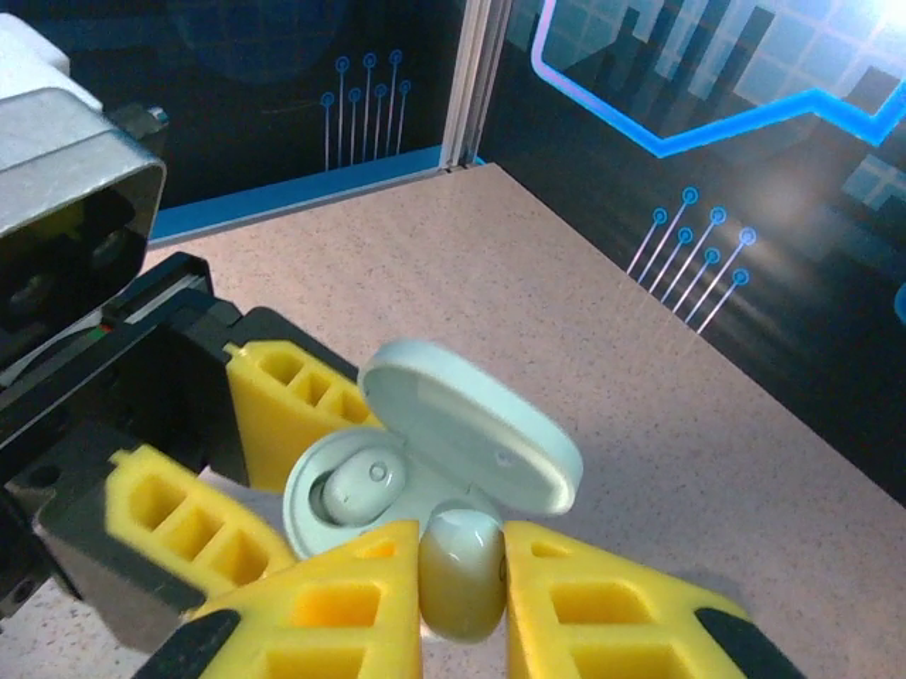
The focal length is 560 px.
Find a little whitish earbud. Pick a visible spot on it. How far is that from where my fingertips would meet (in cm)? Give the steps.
Where the fingertips would meet: at (463, 551), depth ≈ 9.3 cm
Little whitish earbud: at (463, 580), depth ≈ 8.2 cm
Forward = object depth - fingertip depth = 8.2 - 9.3 = -1.1 cm
Right of the fingertips ≈ 0.0 cm
Down from the fingertips ≈ 0.0 cm
Straight-line distance = √(forward² + right² + down²) = √((-1.1)² + 0.0² + 0.0²) = 1.1 cm
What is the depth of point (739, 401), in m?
0.570
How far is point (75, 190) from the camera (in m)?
0.093
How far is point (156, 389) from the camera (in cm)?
15.7
